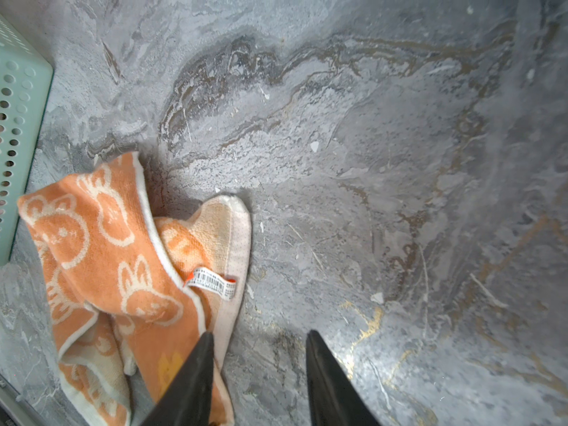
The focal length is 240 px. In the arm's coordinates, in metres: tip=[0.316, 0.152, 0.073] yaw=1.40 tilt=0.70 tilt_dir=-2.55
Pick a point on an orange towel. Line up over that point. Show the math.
Orange towel: at (120, 259)
Spot straight below the gripper: (305, 297)
Error right in the picture ≈ -0.136 m
Error up in the picture ≈ 0.015 m
Picture right, in the arm's axes = (cos(yaw), sin(yaw)) = (cos(1.40), sin(1.40)) = (0.170, 0.985)
Picture up, in the arm's axes = (-sin(yaw), cos(yaw)) = (-0.985, 0.170)
Move = error right * picture right + error up * picture up = -0.136 * (0.170, 0.985) + 0.015 * (-0.985, 0.170) = (-0.038, -0.131) m
New position = tip + move = (0.316, 0.152) + (-0.038, -0.131) = (0.278, 0.021) m
Distance to move = sqrt((-0.038)^2 + (-0.131)^2) = 0.136 m
Lined up before moving (within 0.02 m)? 0.136 >= 0.02, so no
